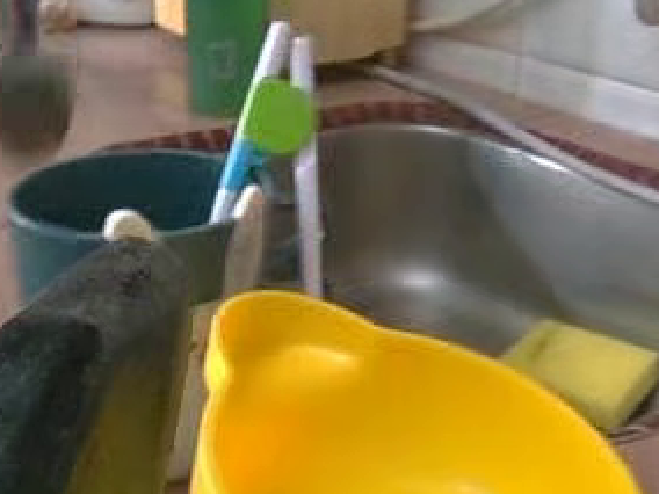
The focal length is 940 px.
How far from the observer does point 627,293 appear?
2.128ft

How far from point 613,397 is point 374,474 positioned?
39.6 centimetres

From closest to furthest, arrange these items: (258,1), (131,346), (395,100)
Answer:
(131,346) < (258,1) < (395,100)

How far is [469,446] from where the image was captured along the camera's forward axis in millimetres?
261

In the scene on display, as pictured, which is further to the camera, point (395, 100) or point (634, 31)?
point (395, 100)

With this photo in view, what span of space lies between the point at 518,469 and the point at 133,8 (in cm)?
85.5

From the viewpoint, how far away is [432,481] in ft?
0.857

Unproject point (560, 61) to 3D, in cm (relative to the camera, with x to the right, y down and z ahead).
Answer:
(19.2, -15.5, 76.2)

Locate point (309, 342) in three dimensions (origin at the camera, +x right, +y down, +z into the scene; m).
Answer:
(-0.005, 0.027, 0.268)

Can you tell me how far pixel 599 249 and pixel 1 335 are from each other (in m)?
0.625

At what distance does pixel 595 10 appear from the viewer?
72.3cm

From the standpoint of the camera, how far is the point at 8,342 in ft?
0.240

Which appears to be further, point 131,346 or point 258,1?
point 258,1

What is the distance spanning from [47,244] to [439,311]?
515 millimetres

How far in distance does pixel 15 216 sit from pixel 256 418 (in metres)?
0.100

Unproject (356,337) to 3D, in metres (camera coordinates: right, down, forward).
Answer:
(0.008, 0.026, 0.266)

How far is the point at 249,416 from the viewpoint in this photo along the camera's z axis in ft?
0.802

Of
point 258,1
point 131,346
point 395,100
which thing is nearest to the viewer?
point 131,346

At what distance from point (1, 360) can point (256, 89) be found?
0.862 ft

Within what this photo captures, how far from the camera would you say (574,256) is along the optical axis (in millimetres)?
680

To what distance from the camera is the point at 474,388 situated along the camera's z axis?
26.2 cm

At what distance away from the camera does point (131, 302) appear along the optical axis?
8.5 centimetres
